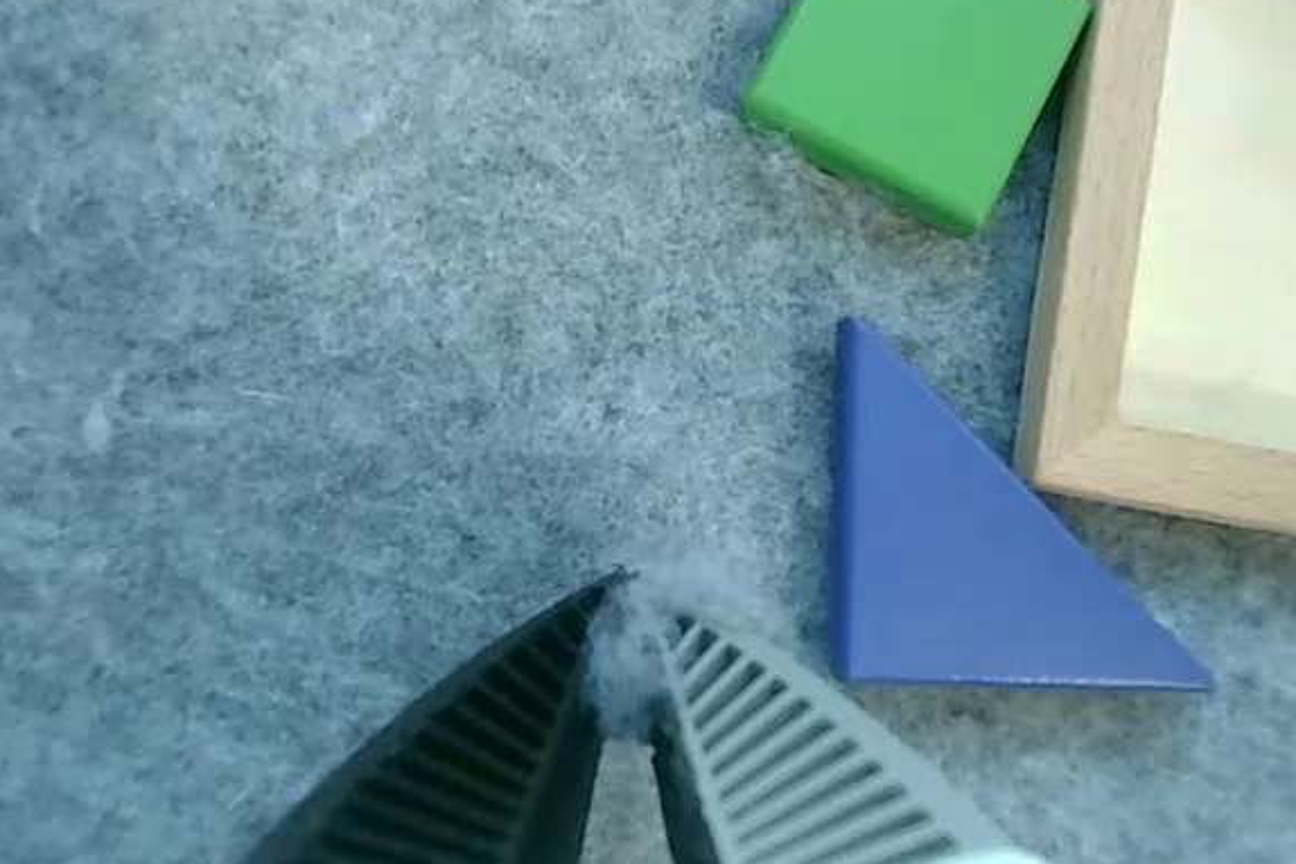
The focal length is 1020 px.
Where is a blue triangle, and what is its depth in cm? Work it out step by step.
Location: (962, 580)
Edges: (847, 678), (1035, 496)
Size in pixels = sqrt((1035 - 847)^2 + (678 - 496)^2) = 262 px
Physical size ≈ 3.2 cm
Depth = focal length * physical size / size in pixels = 1020 * 3.2 / 262 = 12.5 cm
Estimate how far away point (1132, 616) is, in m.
0.12
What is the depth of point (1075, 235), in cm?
13.0
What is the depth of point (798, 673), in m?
0.11
